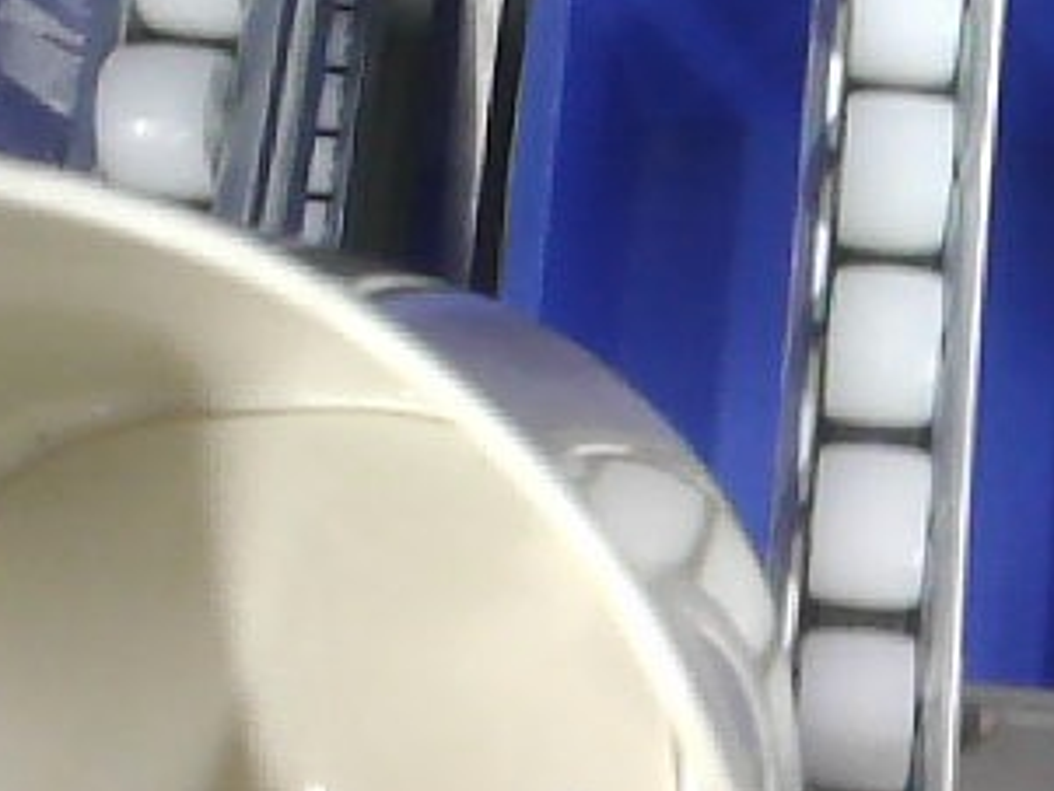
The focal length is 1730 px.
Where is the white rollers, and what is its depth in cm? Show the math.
Location: (884, 201)
Edge pixels: (805, 262), (949, 273)
Apparent size = sqrt((949 - 805)^2 + (273 - 262)^2) = 144 px
True size: about 2.8 cm
Depth = focal length * true size / apparent size = 1730 * 2.8 / 144 = 33.6 cm
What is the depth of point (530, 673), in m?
0.17
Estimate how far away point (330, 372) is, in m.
0.17
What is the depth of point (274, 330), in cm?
15.8
